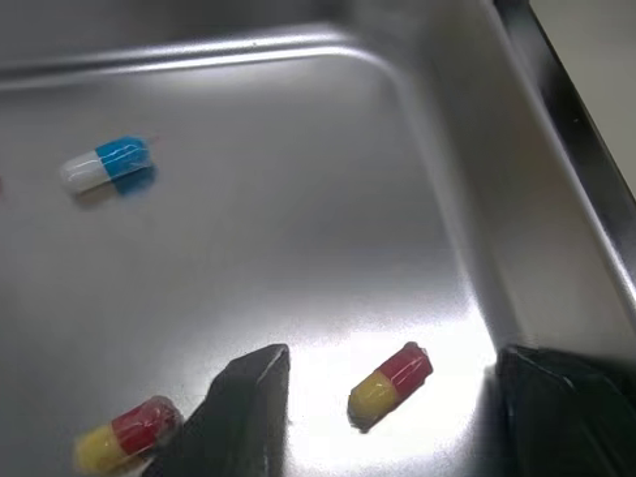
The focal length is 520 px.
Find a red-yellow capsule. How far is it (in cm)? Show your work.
Position in the image: (389, 382)
Edges: (349, 419), (425, 354)
Span in the image = √((425 - 349)² + (419 - 354)²) = 100 px
Real span ≈ 2.0 cm
Depth = focal length × real span / span in the image = 520 × 2.0 / 100 = 10.4 cm
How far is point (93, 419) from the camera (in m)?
0.10
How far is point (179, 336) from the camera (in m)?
0.11
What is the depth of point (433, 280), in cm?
11.8
